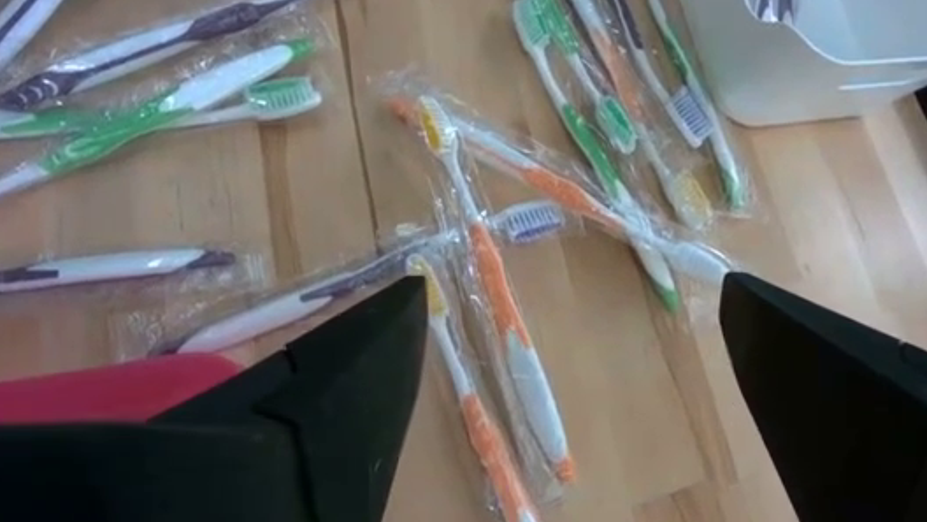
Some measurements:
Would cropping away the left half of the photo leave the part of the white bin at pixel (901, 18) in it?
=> yes
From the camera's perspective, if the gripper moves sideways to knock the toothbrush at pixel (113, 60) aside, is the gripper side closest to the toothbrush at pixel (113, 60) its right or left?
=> left
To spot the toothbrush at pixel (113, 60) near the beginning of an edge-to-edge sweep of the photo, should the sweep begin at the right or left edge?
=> left
